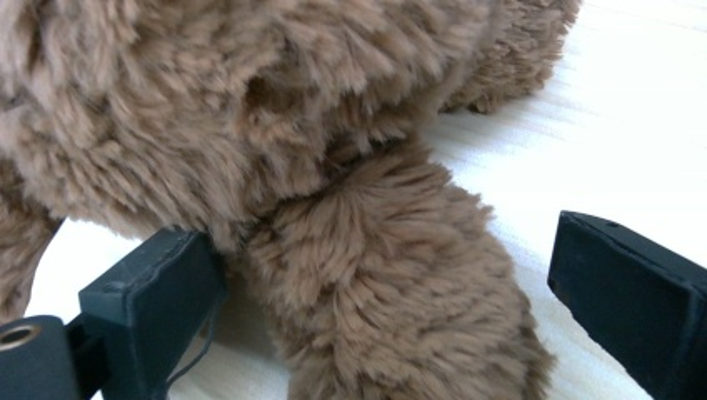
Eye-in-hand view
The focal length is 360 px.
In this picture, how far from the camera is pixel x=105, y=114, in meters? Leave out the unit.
0.069

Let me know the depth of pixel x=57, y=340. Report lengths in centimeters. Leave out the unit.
5.1

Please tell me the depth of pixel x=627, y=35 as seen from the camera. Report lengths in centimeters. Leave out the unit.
17.8

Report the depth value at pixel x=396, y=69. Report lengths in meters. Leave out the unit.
0.068

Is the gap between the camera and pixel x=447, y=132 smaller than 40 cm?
yes

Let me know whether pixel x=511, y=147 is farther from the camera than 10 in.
no

